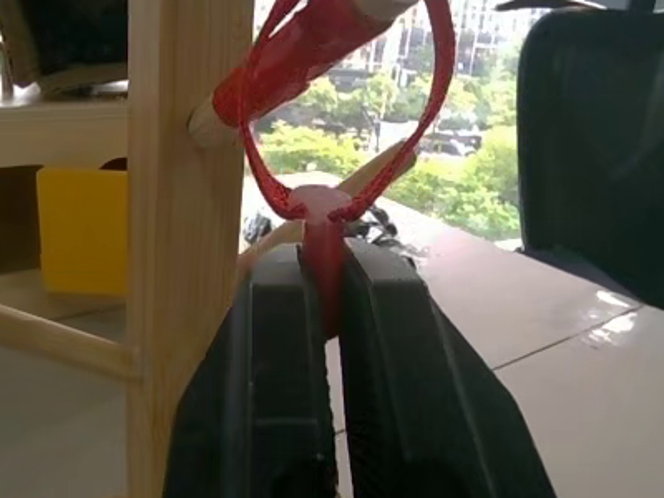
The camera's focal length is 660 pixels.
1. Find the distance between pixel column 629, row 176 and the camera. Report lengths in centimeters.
100.1 centimeters
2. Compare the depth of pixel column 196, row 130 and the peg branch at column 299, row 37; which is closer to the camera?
the peg branch at column 299, row 37
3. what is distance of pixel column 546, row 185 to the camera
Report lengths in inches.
38.9 inches
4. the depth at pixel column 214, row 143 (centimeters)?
14.2 centimeters
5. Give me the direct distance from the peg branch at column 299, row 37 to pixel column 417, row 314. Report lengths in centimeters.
5.4 centimeters
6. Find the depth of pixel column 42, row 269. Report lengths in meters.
0.365 meters
